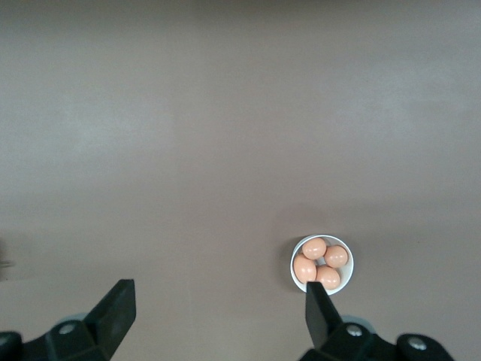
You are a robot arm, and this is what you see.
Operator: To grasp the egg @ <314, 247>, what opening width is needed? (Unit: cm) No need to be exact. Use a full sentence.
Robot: Edge to edge, the egg @ <314, 247> spans 4 cm.
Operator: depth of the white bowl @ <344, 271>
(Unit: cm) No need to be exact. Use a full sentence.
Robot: The white bowl @ <344, 271> lies at roughly 55 cm from the camera.
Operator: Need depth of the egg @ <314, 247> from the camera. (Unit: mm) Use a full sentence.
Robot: The egg @ <314, 247> is at a depth of 535 mm.
